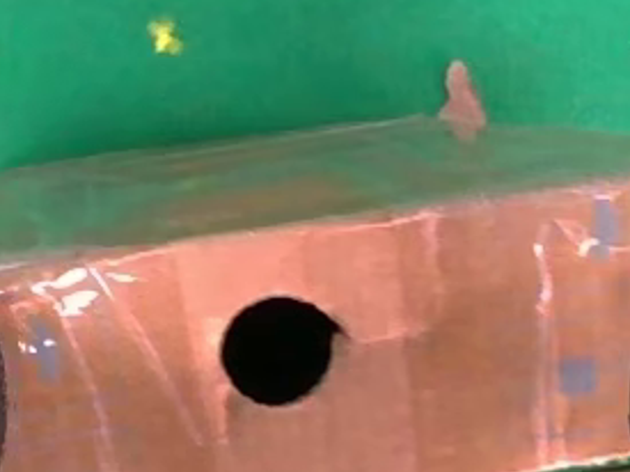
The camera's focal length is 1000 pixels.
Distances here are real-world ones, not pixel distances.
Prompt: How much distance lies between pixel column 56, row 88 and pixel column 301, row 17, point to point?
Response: My estimate is 101 millimetres.

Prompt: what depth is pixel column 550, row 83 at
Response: That's 413 millimetres.

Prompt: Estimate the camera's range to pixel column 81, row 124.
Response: It's about 400 millimetres away.

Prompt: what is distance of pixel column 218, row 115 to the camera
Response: Pixel column 218, row 115 sits about 404 millimetres away.

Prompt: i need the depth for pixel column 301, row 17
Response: About 400 millimetres.

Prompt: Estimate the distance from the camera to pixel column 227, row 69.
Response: Roughly 401 millimetres from the viewpoint.

